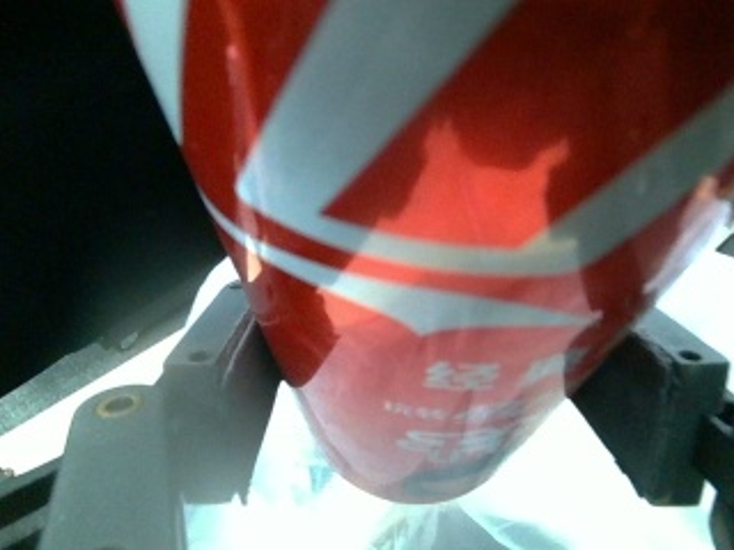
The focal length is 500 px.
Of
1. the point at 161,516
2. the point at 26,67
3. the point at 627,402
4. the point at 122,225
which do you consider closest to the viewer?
the point at 161,516

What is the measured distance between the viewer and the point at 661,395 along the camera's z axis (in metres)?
0.07

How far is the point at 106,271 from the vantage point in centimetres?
128.7

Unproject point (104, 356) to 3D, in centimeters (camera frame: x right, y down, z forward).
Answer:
(-76.8, 23.9, 146.7)

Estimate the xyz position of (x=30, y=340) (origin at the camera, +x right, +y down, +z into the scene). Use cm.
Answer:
(-82.3, 16.0, 122.9)

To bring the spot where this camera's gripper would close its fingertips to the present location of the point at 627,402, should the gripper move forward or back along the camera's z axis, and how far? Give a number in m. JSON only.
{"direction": "back", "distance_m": 0.034}

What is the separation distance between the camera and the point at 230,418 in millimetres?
70

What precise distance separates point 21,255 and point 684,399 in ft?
4.43

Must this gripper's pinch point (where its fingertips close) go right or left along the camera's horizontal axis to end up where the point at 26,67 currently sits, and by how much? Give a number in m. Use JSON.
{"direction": "left", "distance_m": 0.707}

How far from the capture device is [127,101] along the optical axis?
1.18 metres

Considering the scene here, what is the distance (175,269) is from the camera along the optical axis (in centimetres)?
143.0

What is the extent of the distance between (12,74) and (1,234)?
0.34 m

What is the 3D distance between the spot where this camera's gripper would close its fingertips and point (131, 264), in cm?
137.2

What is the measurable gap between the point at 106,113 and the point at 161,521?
1.31 metres

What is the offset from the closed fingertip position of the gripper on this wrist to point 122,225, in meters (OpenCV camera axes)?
(-0.628, -0.131, 1.156)

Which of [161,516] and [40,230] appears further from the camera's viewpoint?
[40,230]

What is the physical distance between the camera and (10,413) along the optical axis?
1333mm

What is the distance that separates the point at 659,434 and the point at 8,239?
1331mm

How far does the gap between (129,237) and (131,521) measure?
1381 millimetres

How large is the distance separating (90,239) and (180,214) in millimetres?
231

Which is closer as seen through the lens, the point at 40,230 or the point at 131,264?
the point at 40,230

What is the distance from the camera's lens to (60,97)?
1086mm

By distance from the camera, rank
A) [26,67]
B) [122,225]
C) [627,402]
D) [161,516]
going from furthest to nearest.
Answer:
1. [122,225]
2. [26,67]
3. [627,402]
4. [161,516]

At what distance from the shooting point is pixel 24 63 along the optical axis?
1018mm

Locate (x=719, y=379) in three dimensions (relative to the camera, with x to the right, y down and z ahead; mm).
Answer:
(49, 14, 68)

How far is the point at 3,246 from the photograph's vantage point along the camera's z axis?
1.10m

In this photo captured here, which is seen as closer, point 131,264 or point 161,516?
point 161,516
